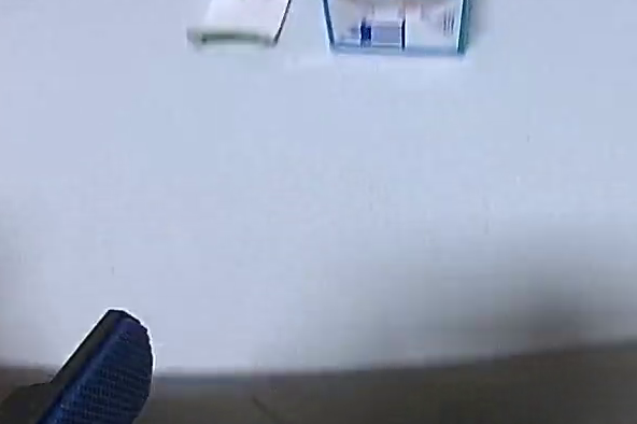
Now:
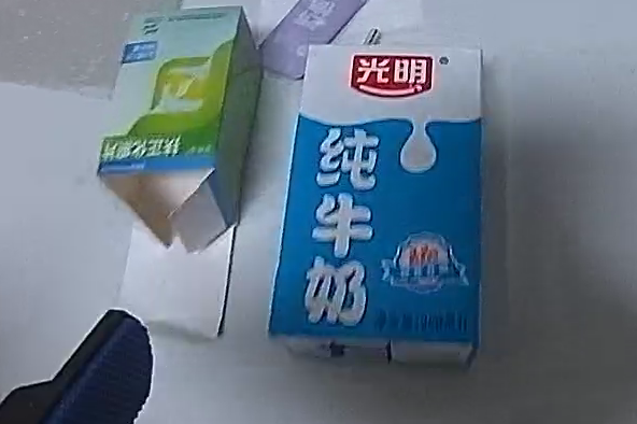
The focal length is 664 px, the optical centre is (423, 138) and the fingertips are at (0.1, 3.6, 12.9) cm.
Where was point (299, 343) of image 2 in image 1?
[340, 10]
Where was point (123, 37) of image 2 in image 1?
out of view
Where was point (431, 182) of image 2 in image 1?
out of view
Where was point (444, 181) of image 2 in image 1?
out of view
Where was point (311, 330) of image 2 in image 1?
out of view
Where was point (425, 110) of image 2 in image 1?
out of view
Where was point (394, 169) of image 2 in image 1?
out of view
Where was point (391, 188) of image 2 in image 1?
out of view
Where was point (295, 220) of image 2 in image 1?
out of view
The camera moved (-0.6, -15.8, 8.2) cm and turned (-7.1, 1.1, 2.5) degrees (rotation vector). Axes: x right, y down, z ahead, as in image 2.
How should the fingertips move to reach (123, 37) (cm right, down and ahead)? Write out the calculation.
Same point in image 1: out of view, so can't triangulate
Estimated depth ≈ 30.6 cm
Right of the camera ≈ -15.0 cm
Down from the camera ≈ -5.1 cm
Offset = (right, down, depth) - fingertips = (-15.0, -5.1, 30.6) - (0.1, 3.6, 12.9) = (-15.1, -8.7, 17.7) cm
If I closed now, would that point be between the fingertips? no
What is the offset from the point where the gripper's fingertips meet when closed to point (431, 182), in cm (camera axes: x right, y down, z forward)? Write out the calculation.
Same point in image 1: out of view, so can't triangulate
Estimated depth ≈ 21.4 cm
Right of the camera = (x - centre x) · depth / focal length = (431 - 423) · 21.4 / 664 = 0.3 cm
Down from the camera = (y - centre y) · depth / focal length = (182 - 138) · 21.4 / 664 = 1.4 cm
Offset = (right, down, depth) - fingertips = (0.3, 1.4, 21.4) - (0.1, 3.6, 12.9) = (0.2, -2.2, 8.5) cm
If I closed now, would that point be between the fingertips? no
